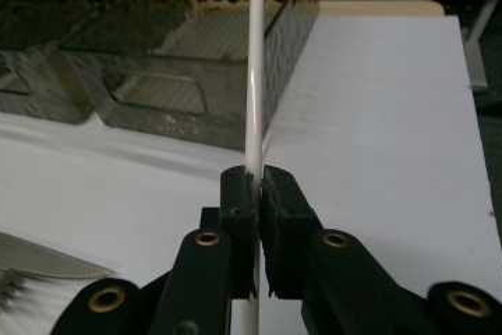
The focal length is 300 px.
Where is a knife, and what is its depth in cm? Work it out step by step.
Pixel: (6, 251)
Endpoints: (9, 268), (19, 239)
Span in pixels = sqrt((19 - 9)^2 + (268 - 239)^2) = 31 px
Real span: about 1.9 cm
Depth = focal length * real span / span in pixels = 300 * 1.9 / 31 = 18.4 cm
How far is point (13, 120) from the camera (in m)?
0.306
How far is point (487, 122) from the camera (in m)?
1.150
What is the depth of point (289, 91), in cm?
27.3
